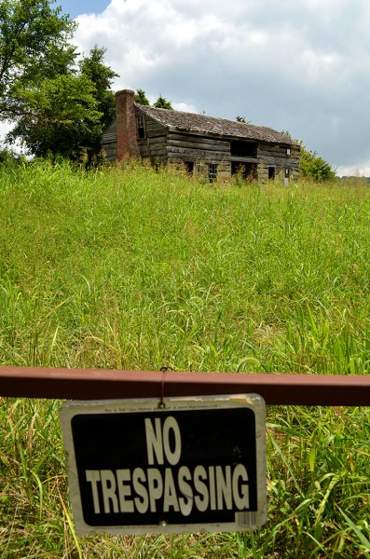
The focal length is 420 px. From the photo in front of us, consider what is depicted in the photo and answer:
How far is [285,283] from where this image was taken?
14.4ft

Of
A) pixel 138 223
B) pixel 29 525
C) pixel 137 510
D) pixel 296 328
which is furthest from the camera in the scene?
pixel 138 223

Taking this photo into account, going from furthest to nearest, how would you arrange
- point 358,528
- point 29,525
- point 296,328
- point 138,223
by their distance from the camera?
1. point 138,223
2. point 296,328
3. point 29,525
4. point 358,528

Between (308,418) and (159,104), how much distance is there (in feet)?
125

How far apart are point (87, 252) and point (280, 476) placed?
13.5ft

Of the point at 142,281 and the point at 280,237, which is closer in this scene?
the point at 142,281

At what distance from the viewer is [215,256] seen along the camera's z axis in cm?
500

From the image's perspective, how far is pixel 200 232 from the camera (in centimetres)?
600

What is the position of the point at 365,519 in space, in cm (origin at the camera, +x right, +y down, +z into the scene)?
(67, 89, 158)

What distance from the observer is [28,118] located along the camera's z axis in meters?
20.5

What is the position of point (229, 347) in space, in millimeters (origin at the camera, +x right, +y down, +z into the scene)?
(315, 475, 2977)

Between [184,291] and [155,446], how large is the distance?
3.19m

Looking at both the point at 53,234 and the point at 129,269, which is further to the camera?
the point at 53,234

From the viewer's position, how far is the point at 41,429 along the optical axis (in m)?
2.06

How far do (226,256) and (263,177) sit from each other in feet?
66.9

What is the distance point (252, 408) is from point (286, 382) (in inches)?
3.9

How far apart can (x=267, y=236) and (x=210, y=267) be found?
4.51 ft

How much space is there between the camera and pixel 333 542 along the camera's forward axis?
1.64 meters

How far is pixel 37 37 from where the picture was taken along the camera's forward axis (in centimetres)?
2167

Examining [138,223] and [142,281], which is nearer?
[142,281]

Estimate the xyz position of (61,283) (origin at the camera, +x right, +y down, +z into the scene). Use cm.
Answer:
(-134, 5, 457)

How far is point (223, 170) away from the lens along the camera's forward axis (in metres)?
22.2

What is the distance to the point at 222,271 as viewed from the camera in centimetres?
462
